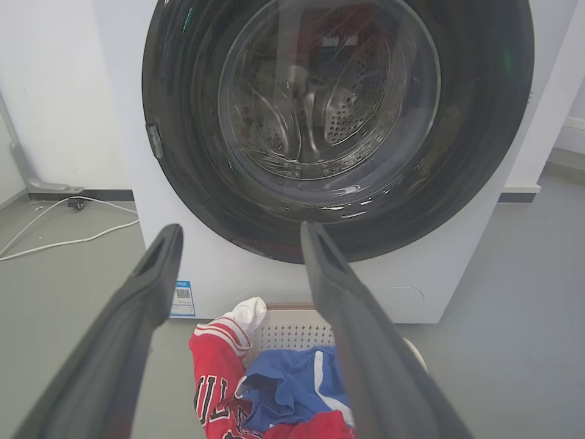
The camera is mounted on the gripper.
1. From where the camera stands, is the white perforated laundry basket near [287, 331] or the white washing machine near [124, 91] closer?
The white washing machine
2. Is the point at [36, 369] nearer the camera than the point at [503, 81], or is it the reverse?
The point at [503, 81]
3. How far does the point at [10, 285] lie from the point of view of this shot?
~72.2 centimeters
